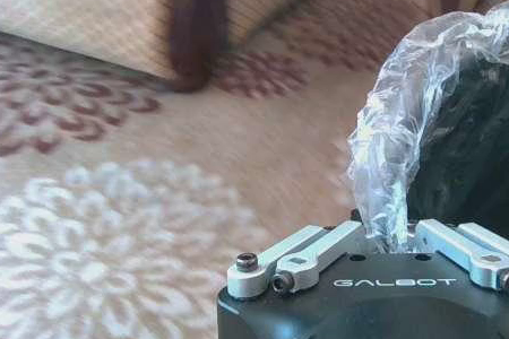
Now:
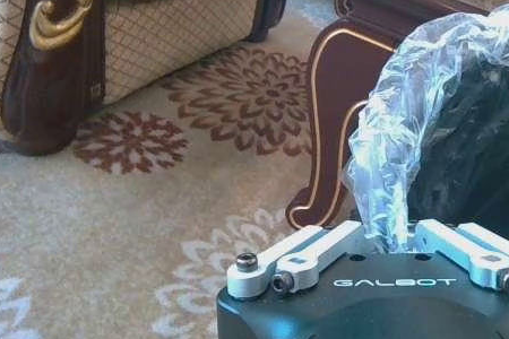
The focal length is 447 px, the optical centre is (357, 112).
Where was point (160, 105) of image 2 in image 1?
[270, 44]
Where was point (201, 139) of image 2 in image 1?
[316, 65]
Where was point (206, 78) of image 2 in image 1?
[299, 18]
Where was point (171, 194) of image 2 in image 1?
[308, 108]
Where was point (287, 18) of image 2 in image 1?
out of view
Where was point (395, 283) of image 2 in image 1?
moved
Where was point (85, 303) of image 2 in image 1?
[275, 188]
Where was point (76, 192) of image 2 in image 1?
[233, 114]
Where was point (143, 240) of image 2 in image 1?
[300, 142]
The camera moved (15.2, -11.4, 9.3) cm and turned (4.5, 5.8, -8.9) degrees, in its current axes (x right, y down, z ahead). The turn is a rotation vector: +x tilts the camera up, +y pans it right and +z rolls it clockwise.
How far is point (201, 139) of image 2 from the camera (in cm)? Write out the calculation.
Match in image 1: (316, 65)
Lens distortion: small
With the camera's turn undone = (316, 65) rotated by (-4.5, -5.8, 8.9) degrees = (275, 90)
Shift in x = 275 - 201 = 74 px
Pixels from centre = 275 - 357 = -82 px
Depth = (focal length * move right - pixels from centre * move ahead) / shift = (447 * 15.2 - (-82) * 9.3) / 74 = (6794.4 - (-762.6)) / 74 = 7557 / 74 = 102.1 cm
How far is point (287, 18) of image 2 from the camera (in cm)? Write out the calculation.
Match in image 1: out of view, so can't triangulate
Estimated depth: about 181.9 cm
